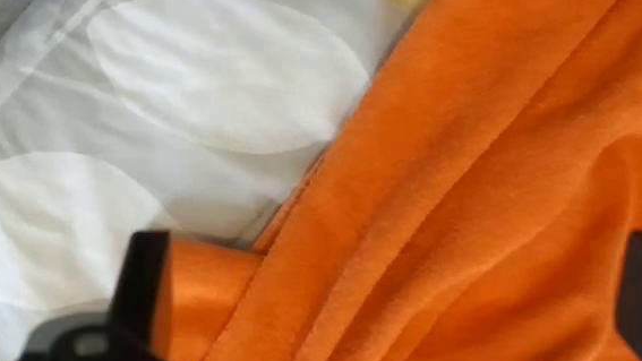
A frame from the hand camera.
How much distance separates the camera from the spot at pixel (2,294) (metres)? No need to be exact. 0.46m
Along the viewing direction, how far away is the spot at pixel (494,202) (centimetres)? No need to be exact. 45cm
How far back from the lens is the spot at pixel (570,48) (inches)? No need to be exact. 17in
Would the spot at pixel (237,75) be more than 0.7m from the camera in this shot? No
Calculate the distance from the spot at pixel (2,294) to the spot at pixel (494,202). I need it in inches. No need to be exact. 11in
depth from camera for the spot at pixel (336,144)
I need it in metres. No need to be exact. 0.47m
